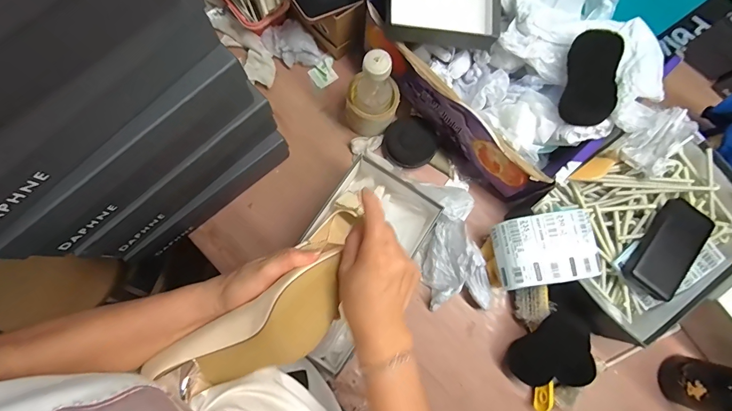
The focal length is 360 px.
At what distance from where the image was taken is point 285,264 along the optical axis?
35.0 cm

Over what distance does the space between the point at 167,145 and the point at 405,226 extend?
0.371 metres

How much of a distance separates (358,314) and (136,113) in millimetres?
299

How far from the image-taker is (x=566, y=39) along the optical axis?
52.6 cm

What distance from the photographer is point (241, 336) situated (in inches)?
13.34

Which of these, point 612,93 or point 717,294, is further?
point 717,294

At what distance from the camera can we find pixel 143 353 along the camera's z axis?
0.340 metres

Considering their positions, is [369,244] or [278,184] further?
[278,184]

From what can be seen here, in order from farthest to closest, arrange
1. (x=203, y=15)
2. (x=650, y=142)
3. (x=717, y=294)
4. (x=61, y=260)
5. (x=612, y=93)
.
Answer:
(x=61, y=260) → (x=650, y=142) → (x=717, y=294) → (x=612, y=93) → (x=203, y=15)

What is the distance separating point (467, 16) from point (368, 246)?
0.439m

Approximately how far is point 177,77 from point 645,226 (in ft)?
2.344

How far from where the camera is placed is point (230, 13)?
687 mm

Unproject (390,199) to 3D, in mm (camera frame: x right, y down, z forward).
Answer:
(41, -10, 615)

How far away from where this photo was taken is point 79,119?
305mm

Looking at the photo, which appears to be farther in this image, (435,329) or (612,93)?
(435,329)

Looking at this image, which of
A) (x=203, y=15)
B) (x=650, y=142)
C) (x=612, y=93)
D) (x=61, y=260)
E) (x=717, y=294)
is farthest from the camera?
(x=61, y=260)

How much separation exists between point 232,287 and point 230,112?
0.227 meters

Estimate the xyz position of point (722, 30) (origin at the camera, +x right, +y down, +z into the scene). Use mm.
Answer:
(734, -361, 757)

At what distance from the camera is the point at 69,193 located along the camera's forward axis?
0.345m

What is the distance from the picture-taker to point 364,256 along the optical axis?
1.090 feet

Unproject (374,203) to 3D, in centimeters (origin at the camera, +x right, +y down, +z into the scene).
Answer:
(0.8, -0.2, 35.6)

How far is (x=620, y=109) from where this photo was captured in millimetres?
488

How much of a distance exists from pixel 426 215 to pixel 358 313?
1.011ft
